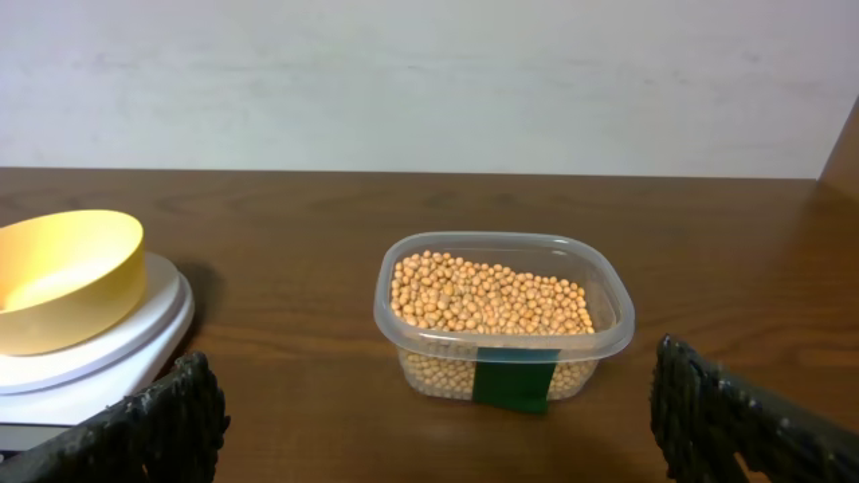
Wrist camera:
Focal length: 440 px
TCP-closest the small pale yellow bowl at 73,269 or the white scale at 61,384: the white scale
